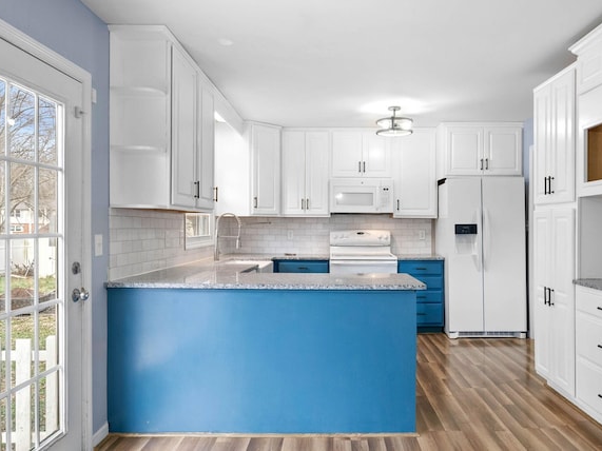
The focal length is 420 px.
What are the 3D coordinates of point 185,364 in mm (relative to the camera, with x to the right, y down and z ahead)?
(-674, 807, 2474)

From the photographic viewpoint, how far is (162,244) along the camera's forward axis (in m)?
3.26

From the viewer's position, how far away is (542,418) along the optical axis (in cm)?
261

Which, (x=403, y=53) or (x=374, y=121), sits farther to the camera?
(x=374, y=121)

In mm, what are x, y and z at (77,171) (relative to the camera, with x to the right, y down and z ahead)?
(-1130, -275, 2162)

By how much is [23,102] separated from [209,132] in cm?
155

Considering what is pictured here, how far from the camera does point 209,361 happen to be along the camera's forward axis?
2465 mm

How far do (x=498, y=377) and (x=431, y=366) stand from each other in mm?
529

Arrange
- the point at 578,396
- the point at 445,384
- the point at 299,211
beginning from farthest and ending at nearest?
the point at 299,211
the point at 445,384
the point at 578,396

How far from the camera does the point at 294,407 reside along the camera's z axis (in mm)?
2449

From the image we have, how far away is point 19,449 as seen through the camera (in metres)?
1.81

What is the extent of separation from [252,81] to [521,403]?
3083 millimetres

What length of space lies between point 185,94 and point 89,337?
1.60 metres

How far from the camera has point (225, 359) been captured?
96.9 inches

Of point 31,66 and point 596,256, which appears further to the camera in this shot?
point 596,256

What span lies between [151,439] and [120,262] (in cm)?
104

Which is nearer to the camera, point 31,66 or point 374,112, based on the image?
point 31,66

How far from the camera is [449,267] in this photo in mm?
4567

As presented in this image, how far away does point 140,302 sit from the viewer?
8.12 ft

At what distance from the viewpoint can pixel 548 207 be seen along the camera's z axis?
303 cm

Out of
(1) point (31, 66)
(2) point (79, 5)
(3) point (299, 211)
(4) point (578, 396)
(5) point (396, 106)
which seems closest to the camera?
(1) point (31, 66)

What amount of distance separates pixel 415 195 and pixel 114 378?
369 centimetres

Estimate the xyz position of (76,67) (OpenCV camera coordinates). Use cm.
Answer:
(-113, -79, 215)
